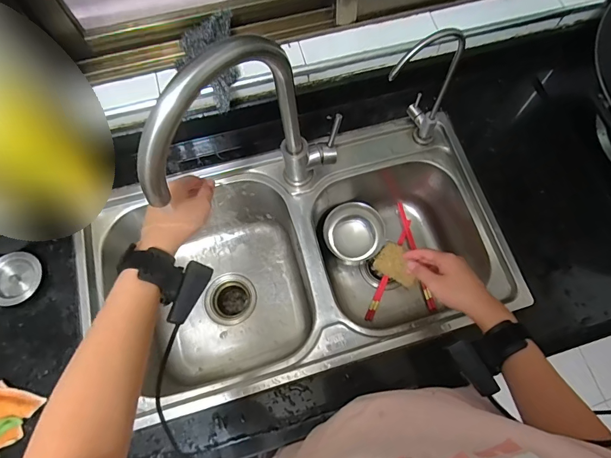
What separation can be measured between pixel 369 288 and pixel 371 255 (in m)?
0.077

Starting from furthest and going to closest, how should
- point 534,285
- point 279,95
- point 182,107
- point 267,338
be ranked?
point 267,338 > point 534,285 > point 279,95 > point 182,107

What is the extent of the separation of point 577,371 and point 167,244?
149.6cm

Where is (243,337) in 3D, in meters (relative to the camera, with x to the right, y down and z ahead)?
(-0.128, 0.228, 0.808)

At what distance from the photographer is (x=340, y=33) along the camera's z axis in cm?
66.9

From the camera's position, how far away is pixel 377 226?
0.797 meters

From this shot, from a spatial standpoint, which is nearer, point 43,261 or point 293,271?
point 43,261

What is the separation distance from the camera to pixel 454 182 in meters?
0.696

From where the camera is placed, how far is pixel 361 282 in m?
0.824

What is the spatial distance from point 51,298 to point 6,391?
0.456 ft

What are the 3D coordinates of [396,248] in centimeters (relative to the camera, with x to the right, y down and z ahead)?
(19.3, 4.0, 79.0)

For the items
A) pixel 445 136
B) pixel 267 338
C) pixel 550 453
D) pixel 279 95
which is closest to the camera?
pixel 550 453

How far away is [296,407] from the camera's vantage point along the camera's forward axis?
0.568 metres

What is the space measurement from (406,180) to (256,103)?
361 mm

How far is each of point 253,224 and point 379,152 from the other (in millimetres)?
334

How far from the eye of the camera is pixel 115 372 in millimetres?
322

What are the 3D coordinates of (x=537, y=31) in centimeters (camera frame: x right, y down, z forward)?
(44.2, -37.4, 69.6)

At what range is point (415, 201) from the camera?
83.5 centimetres

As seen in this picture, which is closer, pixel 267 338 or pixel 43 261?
pixel 43 261

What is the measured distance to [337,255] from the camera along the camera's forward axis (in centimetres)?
80.5

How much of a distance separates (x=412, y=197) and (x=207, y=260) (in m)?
0.475

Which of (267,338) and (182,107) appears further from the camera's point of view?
(267,338)

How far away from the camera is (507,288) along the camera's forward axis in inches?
24.31
